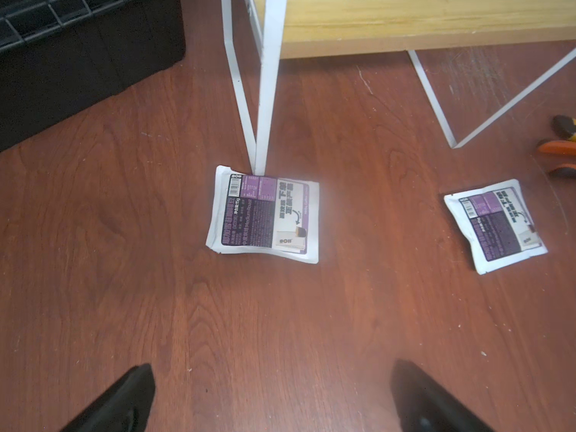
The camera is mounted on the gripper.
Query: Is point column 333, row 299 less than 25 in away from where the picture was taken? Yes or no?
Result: Yes
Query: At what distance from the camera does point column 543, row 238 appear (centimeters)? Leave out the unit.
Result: 36
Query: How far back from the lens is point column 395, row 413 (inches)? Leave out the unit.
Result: 10
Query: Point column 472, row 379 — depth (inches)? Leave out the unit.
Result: 11
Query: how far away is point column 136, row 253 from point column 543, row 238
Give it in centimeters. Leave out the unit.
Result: 51
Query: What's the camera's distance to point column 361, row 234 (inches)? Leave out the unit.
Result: 12
